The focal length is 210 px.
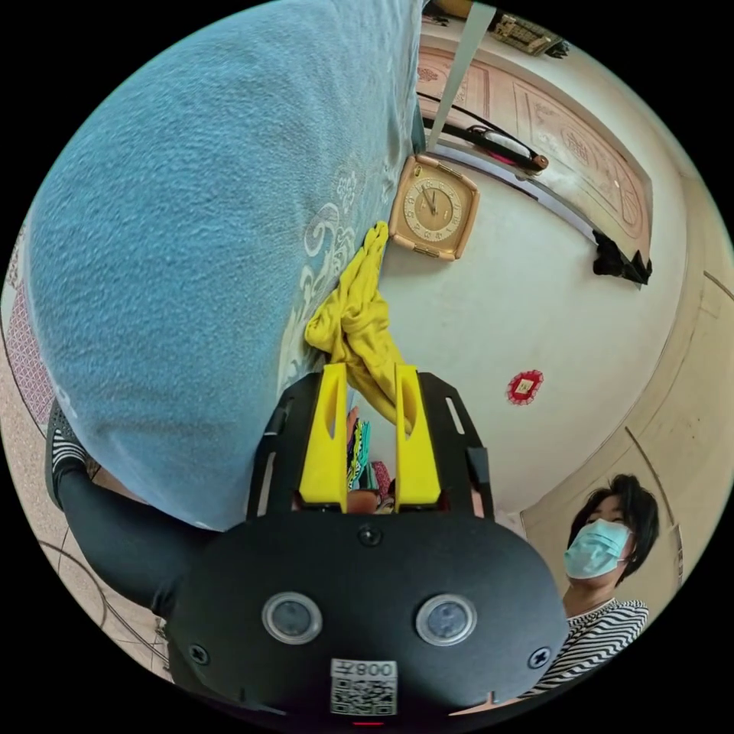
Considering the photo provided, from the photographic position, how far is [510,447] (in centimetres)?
194.0

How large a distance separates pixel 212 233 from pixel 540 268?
5.472ft

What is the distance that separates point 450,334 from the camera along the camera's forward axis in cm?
137.5

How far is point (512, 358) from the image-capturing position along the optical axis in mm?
1407

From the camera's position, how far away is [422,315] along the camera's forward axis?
132.9 cm

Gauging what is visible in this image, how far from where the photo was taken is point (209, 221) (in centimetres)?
5.0

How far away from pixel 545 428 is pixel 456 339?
154.0 cm

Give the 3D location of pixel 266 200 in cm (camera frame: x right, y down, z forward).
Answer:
(-4.7, -7.9, 7.3)

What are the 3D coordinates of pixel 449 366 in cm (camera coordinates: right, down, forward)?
(59.7, -4.6, 150.7)

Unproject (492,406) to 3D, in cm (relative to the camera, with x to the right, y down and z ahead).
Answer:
(107.3, 28.9, 166.1)

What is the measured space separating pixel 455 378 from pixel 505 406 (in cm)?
59.9

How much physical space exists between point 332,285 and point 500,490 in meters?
3.447

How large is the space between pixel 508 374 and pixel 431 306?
2.748 feet

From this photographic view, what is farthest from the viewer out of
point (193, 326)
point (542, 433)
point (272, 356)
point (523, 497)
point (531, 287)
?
point (523, 497)

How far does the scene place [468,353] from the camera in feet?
4.705

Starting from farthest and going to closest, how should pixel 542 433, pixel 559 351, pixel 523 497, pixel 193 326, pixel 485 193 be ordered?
1. pixel 523 497
2. pixel 542 433
3. pixel 559 351
4. pixel 485 193
5. pixel 193 326

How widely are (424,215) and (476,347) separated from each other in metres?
0.930

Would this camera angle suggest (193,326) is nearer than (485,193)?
Yes

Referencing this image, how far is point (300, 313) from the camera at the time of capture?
0.180 m

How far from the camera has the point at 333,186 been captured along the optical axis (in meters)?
0.147

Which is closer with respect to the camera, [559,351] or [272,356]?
[272,356]

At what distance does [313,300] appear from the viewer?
8.20 inches
